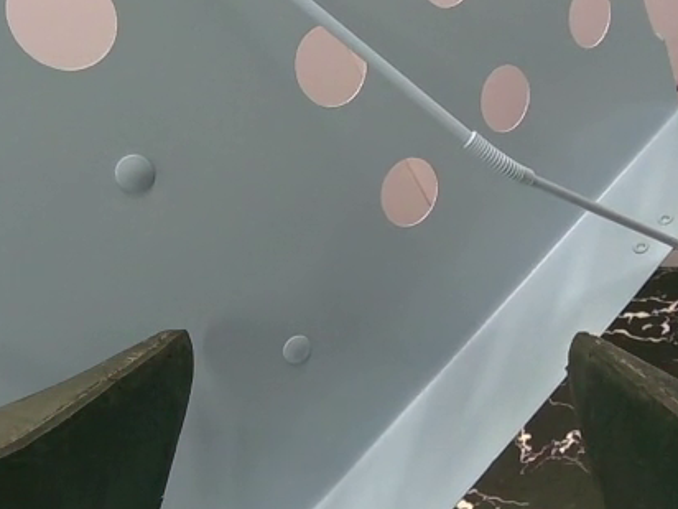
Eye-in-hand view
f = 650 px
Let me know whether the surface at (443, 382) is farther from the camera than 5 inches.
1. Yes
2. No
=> 1
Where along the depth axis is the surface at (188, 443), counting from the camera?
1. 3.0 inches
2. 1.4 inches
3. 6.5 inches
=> 3
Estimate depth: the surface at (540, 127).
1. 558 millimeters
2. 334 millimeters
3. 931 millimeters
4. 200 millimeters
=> 4
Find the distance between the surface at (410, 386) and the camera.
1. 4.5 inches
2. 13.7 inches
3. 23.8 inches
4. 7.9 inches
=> 4
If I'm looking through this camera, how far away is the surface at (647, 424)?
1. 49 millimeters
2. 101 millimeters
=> 2
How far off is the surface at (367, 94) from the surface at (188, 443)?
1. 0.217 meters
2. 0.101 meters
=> 2
